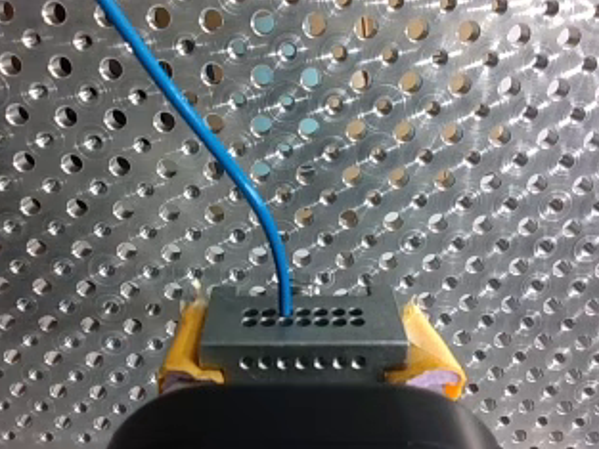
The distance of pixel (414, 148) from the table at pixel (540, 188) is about 6.0 centimetres.
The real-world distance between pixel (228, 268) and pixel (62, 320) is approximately 8.6 centimetres.
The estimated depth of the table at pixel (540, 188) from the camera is 25.6 centimetres.
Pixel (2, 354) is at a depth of 28.5 centimetres.
